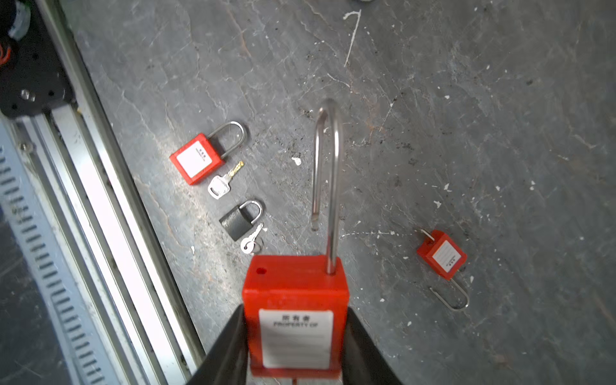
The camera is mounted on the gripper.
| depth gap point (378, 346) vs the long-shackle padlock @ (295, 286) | 21.3 cm |
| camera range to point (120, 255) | 26.0 cm |
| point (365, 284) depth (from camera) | 28.8 cm |
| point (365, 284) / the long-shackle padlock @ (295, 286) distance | 24.2 cm |
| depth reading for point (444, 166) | 29.2 cm |
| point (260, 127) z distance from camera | 26.9 cm |
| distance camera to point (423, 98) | 28.6 cm |
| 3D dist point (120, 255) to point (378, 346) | 34.8 cm |
